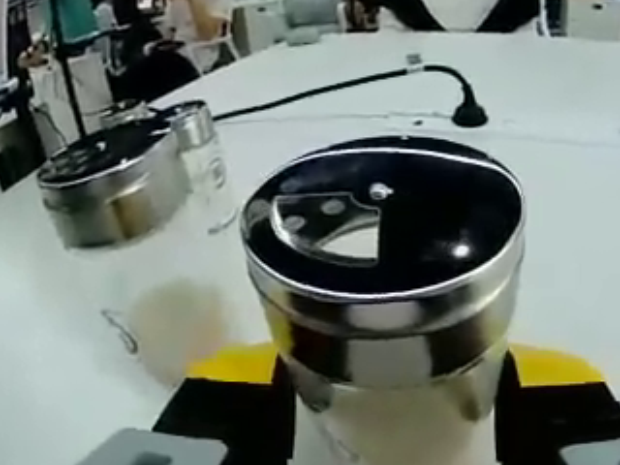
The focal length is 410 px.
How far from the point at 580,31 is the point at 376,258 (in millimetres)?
2682

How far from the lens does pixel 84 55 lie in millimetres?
1747

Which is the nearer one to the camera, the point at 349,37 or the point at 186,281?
the point at 186,281

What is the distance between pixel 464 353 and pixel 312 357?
2.6 cm

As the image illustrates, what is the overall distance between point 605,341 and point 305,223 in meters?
0.170

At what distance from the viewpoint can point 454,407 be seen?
0.075 metres

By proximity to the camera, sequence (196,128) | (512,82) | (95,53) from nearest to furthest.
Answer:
(196,128) → (512,82) → (95,53)

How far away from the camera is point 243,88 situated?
0.629m

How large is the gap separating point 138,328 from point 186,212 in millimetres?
46

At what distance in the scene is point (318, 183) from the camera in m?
0.081

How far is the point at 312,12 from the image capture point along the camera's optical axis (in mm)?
3004

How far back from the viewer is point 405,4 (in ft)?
3.211

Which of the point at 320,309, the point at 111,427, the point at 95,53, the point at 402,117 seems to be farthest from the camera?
the point at 95,53

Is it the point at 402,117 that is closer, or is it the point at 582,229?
the point at 582,229

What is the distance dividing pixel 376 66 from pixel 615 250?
524mm

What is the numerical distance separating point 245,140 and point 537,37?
2.332ft

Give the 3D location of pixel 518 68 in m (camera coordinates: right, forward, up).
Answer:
(0.313, 0.526, 0.246)

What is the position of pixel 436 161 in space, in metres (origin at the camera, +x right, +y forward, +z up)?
(0.025, 0.078, 0.014)

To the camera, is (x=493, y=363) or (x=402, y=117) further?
(x=402, y=117)

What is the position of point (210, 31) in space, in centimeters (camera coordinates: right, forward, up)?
(-54.3, 184.5, 97.1)

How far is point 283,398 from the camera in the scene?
93mm

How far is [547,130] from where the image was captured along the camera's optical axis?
34.2 cm

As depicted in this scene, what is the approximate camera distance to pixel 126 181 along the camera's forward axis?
11.0 cm
